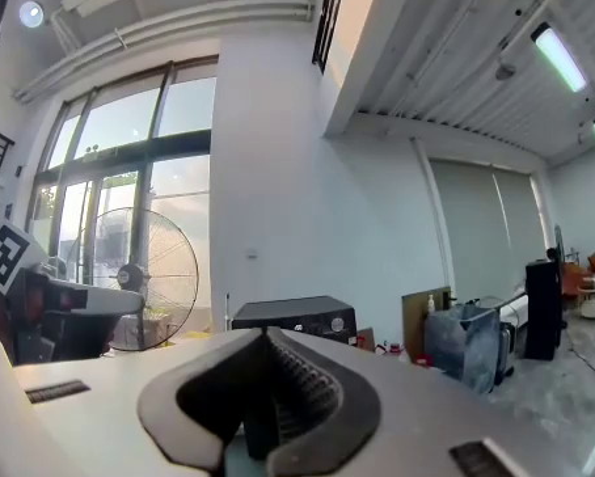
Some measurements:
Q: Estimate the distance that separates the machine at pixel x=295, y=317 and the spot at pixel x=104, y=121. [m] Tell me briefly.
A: I'd say 3.92 m.
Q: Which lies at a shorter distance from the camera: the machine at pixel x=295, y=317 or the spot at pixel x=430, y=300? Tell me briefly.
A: Should be the machine at pixel x=295, y=317.
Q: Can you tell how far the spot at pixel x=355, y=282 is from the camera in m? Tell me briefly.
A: Maybe 1.76 m.
